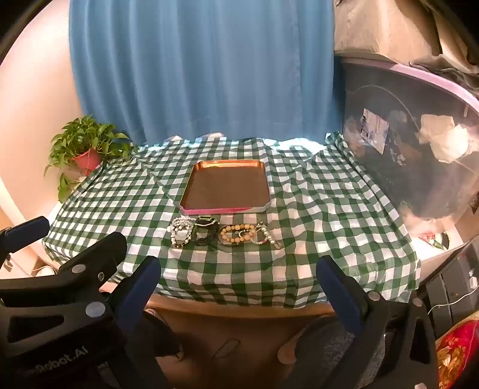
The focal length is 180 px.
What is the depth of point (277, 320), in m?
0.71
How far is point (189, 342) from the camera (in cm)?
62.7
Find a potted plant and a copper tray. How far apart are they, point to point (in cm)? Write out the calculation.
Potted plant: at (87, 142), depth: about 57.9 cm
Copper tray: at (227, 185), depth: about 57.3 cm
Offset in the image plane: about 67.3 cm
Depth offset = 57.9 - 57.3 = 0.6 cm
Straight-line distance = sqrt(offset in the image plane^2 + depth offset^2) = sqrt(67.3^2 + 0.6^2) = 67.3 cm
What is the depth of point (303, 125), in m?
0.71
